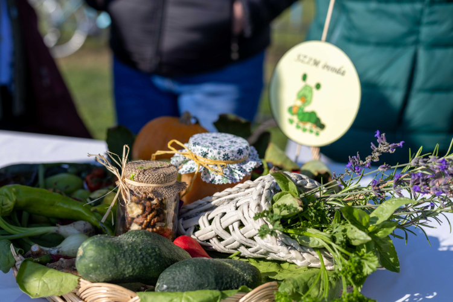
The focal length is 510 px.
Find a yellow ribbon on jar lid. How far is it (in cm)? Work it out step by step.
Position in the image: (198, 161)
Edge pixels: (154, 153), (246, 159)
Size in pixels = sqrt((246 - 154)^2 + (159 - 153)^2) = 92 px
Physical size: about 13.7 cm
Depth = focal length * physical size / size in pixels = 510 * 13.7 / 92 = 75.9 cm
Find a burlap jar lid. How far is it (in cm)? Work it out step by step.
Position in the image: (153, 178)
Edge pixels: (124, 172), (186, 186)
Size in pixels = sqrt((186 - 124)^2 + (186 - 172)^2) = 64 px
Physical size: about 8.6 cm
Depth = focal length * physical size / size in pixels = 510 * 8.6 / 64 = 68.5 cm
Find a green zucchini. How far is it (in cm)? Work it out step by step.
Position in the image: (127, 257)
Edge pixels: (75, 262), (188, 253)
Size in pixels = sqrt((188 - 75)^2 + (262 - 253)^2) = 113 px
Physical size: about 13.5 cm
Depth = focal length * physical size / size in pixels = 510 * 13.5 / 113 = 60.9 cm
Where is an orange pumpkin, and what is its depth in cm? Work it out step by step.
Position in the image: (163, 135)
Edge pixels: (132, 150), (197, 122)
Size in pixels = sqrt((197 - 132)^2 + (150 - 122)^2) = 71 px
Physical size: about 12.5 cm
Depth = focal length * physical size / size in pixels = 510 * 12.5 / 71 = 89.8 cm
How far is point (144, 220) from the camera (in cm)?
69.4
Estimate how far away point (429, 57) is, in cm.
117.1
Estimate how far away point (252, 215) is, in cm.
65.8
